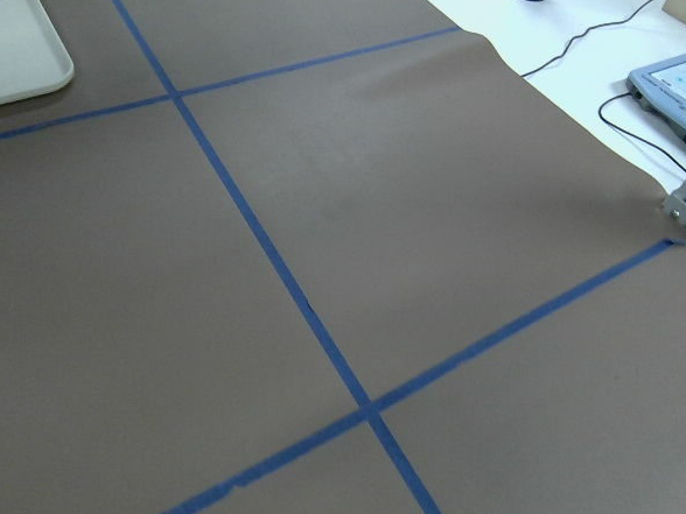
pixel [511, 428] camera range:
15.2in
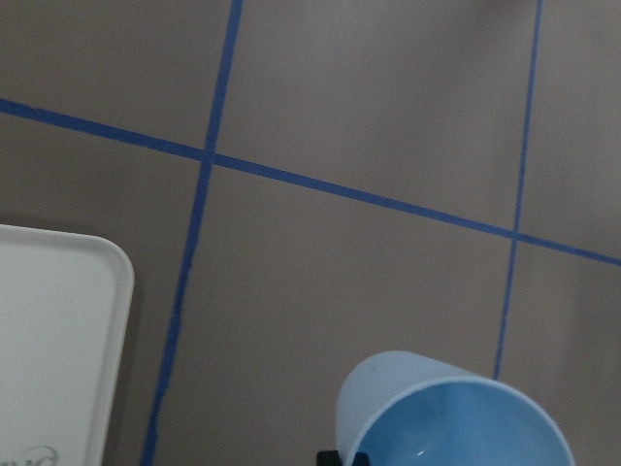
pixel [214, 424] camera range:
15.5in
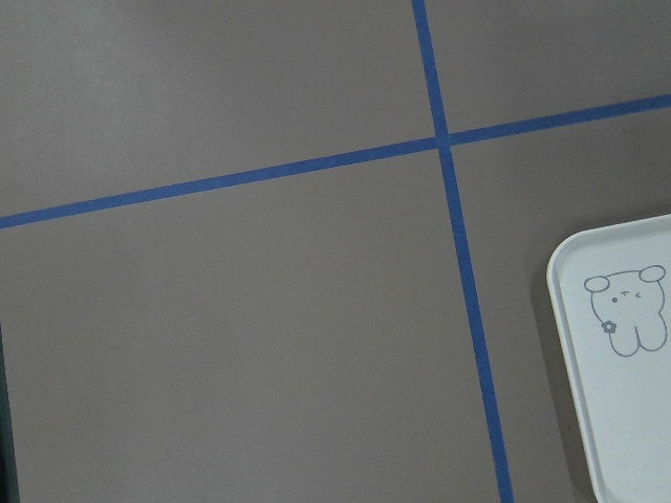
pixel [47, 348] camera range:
16.4in
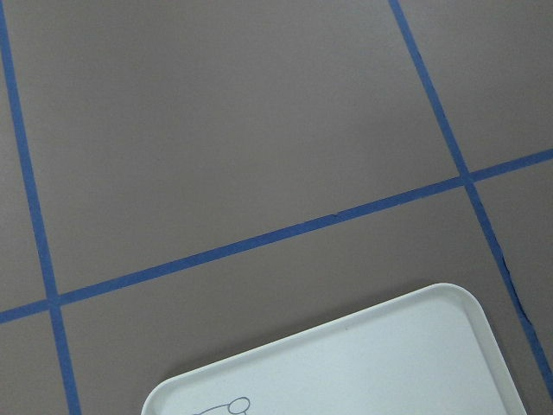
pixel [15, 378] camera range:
13.6in
